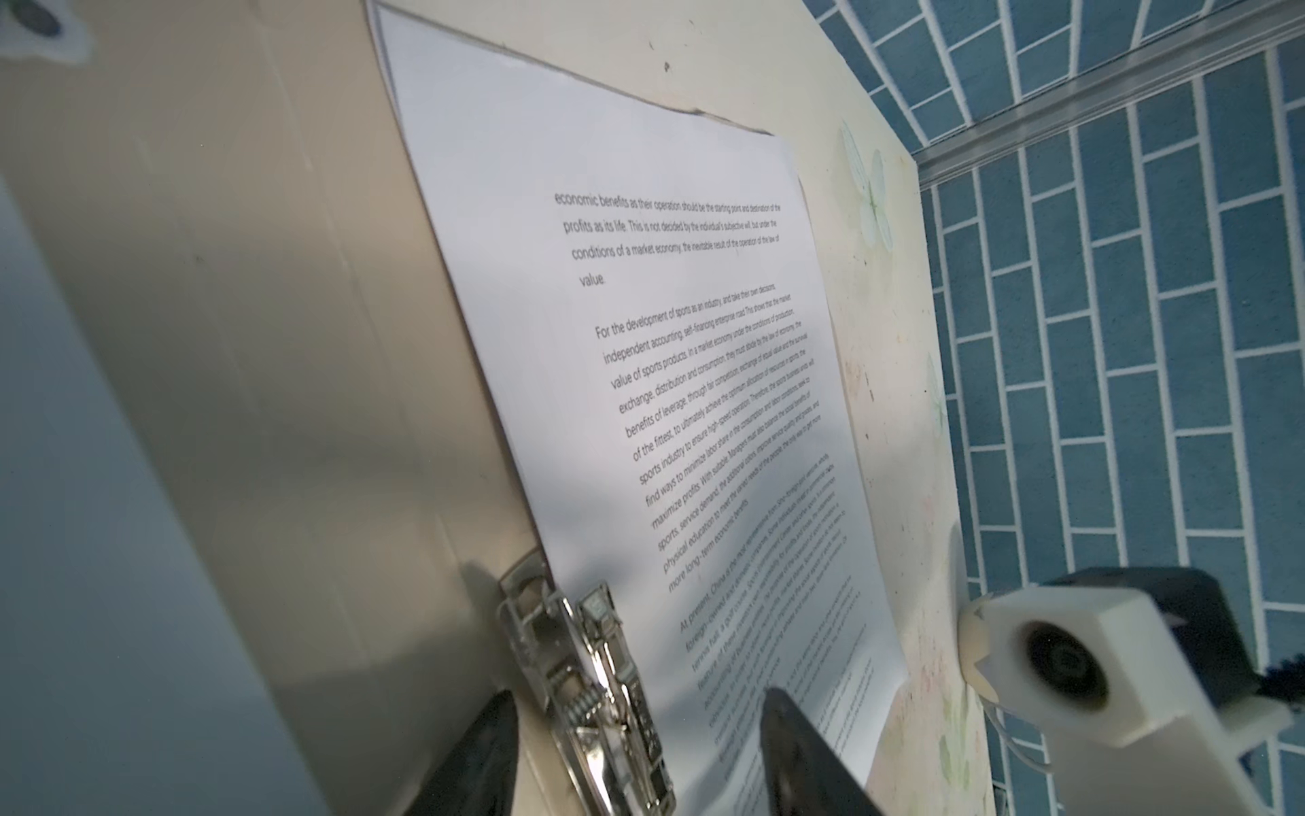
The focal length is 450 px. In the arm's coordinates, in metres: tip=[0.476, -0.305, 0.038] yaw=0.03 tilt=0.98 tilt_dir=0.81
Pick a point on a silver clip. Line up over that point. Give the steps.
Silver clip: at (586, 678)
Spot straight below the gripper: (574, 684)
Gap right in the image ~ 0.003 m
Gap up in the image ~ 0.000 m
Image right, in the arm's axes = (cos(yaw), sin(yaw)) = (cos(0.03), sin(0.03)) = (1.000, 0.030)
Image up, in the arm's axes = (-sin(yaw), cos(yaw)) = (-0.030, 1.000)
Move = gap right * image right + gap up * image up = 0.003 * (1.000, 0.030) + 0.000 * (-0.030, 1.000) = (0.003, 0.000) m
Goal = tip + move = (0.476, -0.305) + (0.003, 0.000) = (0.479, -0.305) m
Length of the move = sqrt(0.003**2 + 0.000**2) = 0.003 m
Lined up before moving (within 0.02 m)? 0.003 < 0.02, so yes
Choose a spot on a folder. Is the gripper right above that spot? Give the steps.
Folder: at (578, 477)
Spot straight below the gripper: (574, 684)
Gap right in the image ~ 0.002 m
Gap up in the image ~ 0.045 m
Image right, in the arm's axes = (cos(yaw), sin(yaw)) = (cos(0.03), sin(0.03)) = (1.000, 0.030)
Image up, in the arm's axes = (-sin(yaw), cos(yaw)) = (-0.030, 1.000)
Move = gap right * image right + gap up * image up = 0.002 * (1.000, 0.030) + 0.045 * (-0.030, 1.000) = (0.001, 0.045) m
Goal = tip + move = (0.476, -0.305) + (0.001, 0.045) = (0.477, -0.260) m
Length of the move = sqrt(0.001**2 + 0.045**2) = 0.045 m
Lined up (within 0.02 m)? 0.045 >= 0.02, so no
